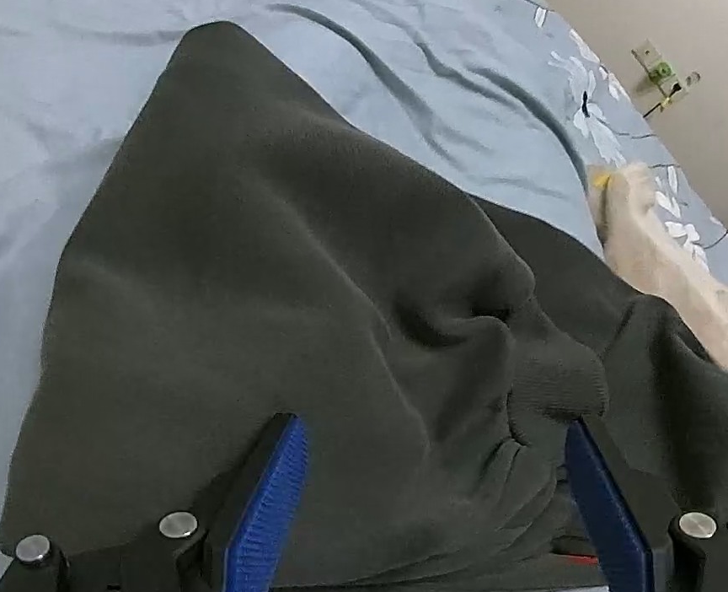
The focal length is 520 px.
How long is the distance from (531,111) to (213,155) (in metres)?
0.331

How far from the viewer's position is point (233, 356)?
0.129 metres

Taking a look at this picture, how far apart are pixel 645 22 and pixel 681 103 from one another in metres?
0.331

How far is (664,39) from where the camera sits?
1.470m

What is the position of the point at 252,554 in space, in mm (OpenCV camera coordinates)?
(-19, 42, 76)

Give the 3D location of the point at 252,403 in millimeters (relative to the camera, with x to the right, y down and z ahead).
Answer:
(-28, 26, 125)

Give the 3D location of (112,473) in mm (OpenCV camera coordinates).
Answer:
(-59, 40, 105)

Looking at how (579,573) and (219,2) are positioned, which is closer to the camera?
(579,573)

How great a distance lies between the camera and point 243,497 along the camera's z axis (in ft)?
0.272

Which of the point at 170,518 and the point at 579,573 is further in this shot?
the point at 579,573

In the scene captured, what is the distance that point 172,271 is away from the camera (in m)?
0.133

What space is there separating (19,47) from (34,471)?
0.260 m

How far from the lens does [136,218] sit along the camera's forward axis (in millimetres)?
135

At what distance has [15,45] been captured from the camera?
23.1 centimetres

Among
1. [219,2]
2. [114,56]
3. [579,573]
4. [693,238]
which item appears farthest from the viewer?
[693,238]

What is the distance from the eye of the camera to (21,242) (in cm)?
19.3

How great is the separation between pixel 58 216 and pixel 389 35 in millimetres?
250

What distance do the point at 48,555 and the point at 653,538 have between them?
0.094 meters

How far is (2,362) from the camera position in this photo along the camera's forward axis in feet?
0.561

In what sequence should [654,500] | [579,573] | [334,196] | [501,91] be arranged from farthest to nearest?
[501,91] → [579,573] → [334,196] → [654,500]

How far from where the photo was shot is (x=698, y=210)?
803mm

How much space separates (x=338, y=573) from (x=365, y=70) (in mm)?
291

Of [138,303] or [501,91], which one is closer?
[138,303]
